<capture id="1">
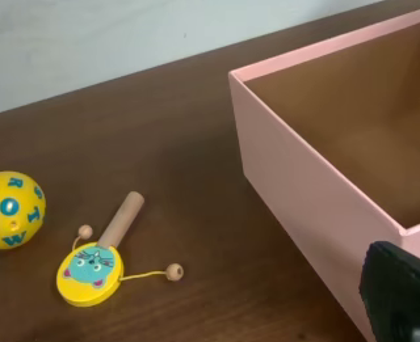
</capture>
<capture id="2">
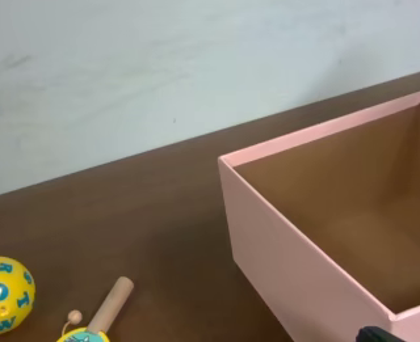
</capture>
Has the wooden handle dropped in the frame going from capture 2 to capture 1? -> no
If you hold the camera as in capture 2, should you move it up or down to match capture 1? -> down
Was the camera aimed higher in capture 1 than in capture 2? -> no
